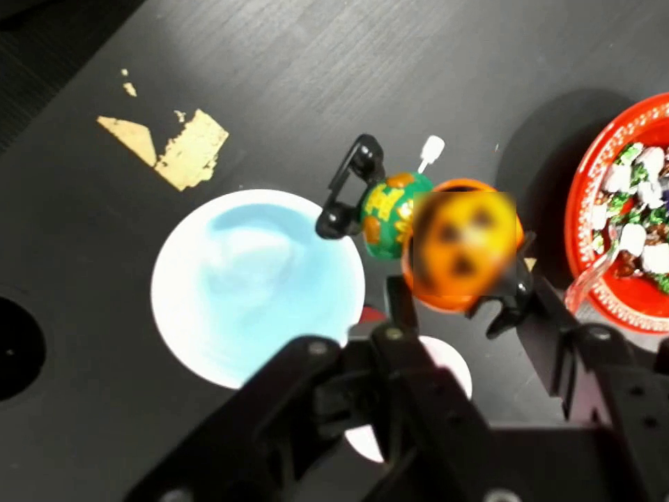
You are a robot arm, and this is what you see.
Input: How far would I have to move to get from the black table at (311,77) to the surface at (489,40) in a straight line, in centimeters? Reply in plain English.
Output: The straight-line distance between the black table at (311,77) and the surface at (489,40) is 13.0 centimeters.
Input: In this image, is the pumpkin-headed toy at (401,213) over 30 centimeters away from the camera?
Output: nope
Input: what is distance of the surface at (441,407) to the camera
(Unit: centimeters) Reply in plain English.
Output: The distance between the camera and the surface at (441,407) comes out to 9.0 centimeters.
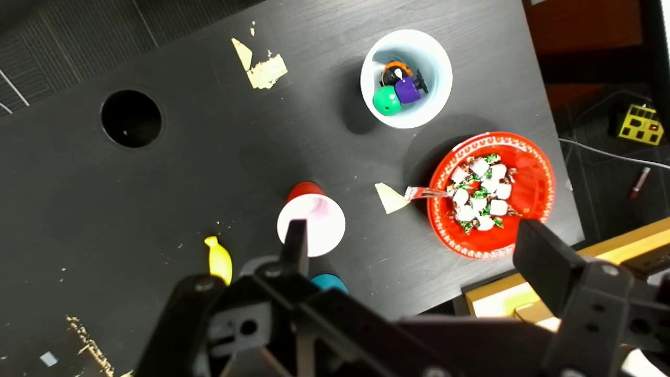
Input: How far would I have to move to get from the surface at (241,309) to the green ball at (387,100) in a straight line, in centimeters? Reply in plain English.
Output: The straight-line distance between the surface at (241,309) and the green ball at (387,100) is 35.9 centimeters.
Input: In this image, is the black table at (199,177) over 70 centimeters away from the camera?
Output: nope
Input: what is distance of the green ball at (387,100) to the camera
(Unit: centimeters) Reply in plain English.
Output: The distance between the camera and the green ball at (387,100) comes out to 43.3 centimeters.
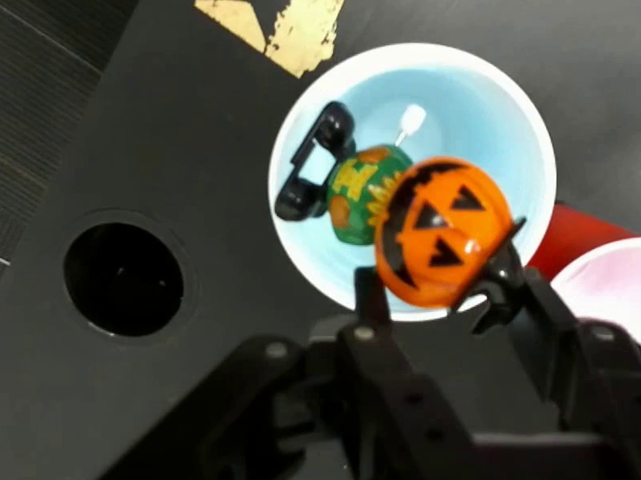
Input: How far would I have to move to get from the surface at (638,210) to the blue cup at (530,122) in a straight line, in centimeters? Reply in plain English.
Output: The straight-line distance between the surface at (638,210) and the blue cup at (530,122) is 16.1 centimeters.
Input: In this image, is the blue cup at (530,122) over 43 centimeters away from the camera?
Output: nope
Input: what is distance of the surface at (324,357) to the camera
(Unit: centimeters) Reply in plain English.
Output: The distance between the camera and the surface at (324,357) comes out to 12.6 centimeters.
